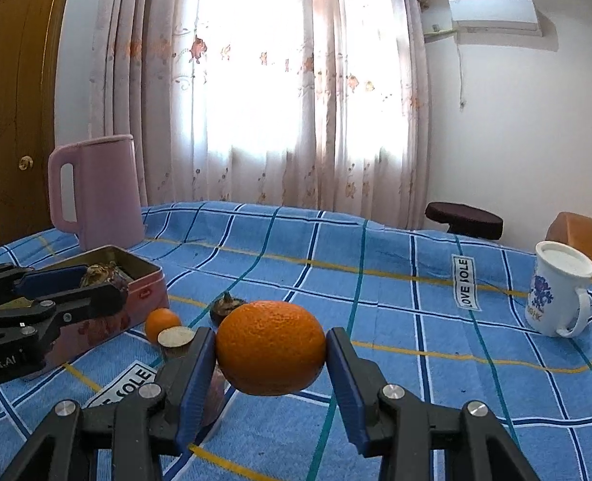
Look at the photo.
Along the viewing axis, the point at column 350, row 153 lies beyond the point at column 272, row 181 by 0.31 m.
Measured in 3D, the distance from the point at column 272, row 181 to the point at column 378, row 278 is 1.11 m.
The distance between the lens and the point at column 190, row 207 is 0.56 m.
